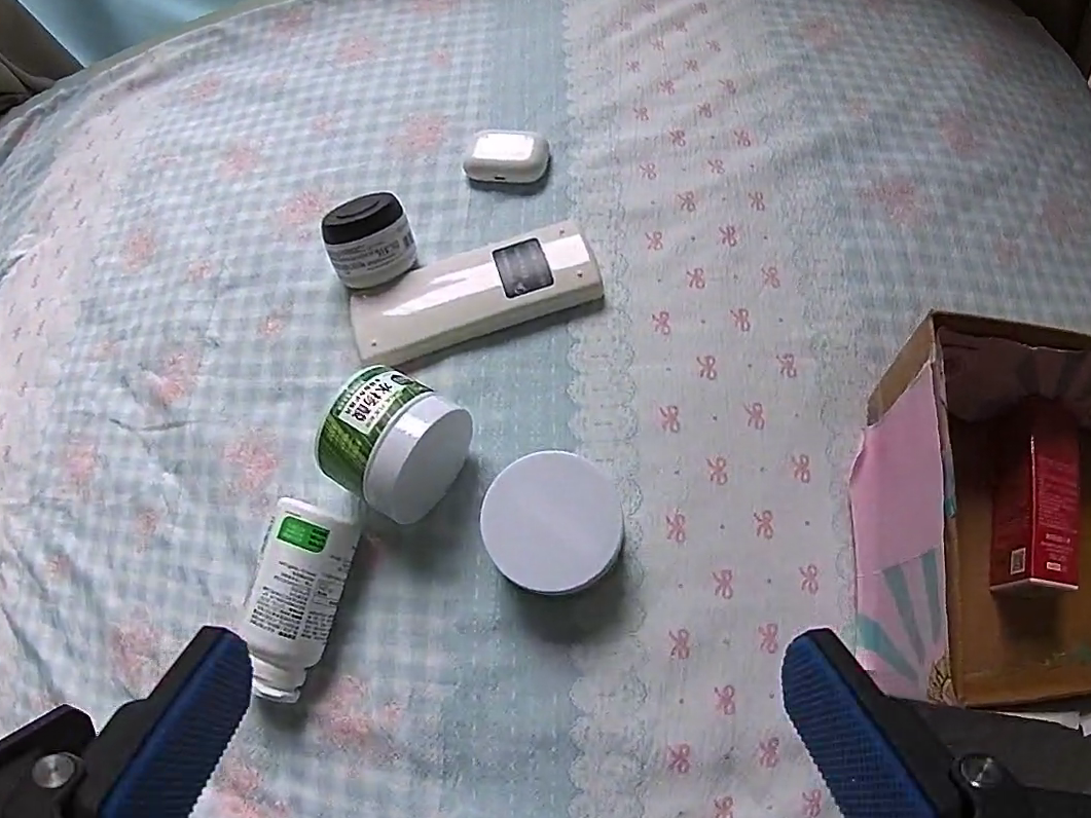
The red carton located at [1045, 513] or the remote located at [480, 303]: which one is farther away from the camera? The remote.
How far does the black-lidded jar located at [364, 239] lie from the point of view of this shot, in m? 0.359 m.
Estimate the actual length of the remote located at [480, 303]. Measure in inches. 6.1 in.
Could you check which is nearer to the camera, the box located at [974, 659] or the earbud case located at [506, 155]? The box.
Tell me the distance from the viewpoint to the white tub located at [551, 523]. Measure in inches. 11.7 in.
